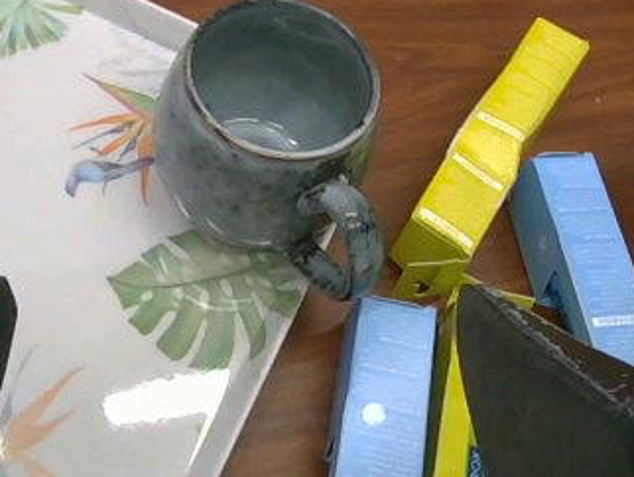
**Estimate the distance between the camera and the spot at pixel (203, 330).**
33.9 cm

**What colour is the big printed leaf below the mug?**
Green

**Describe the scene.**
A glazed mug sits at the edge of a white tray decorated with leaves, flowers and a bird. Beside the tray are several blue and yellow small boxes on a brown wood-look surface. Dark gripper parts show at the edges of the view.

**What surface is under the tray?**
The tray is on a brown wood-look surface.

